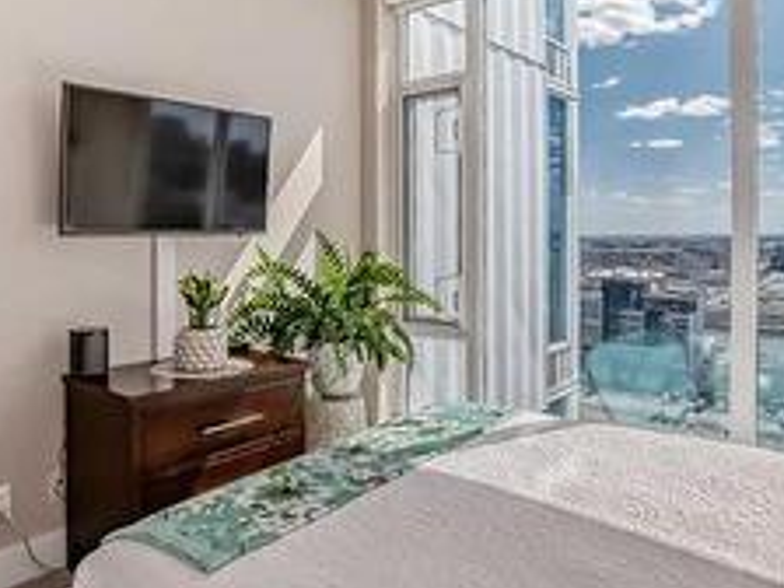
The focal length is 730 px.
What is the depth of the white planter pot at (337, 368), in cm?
299.8
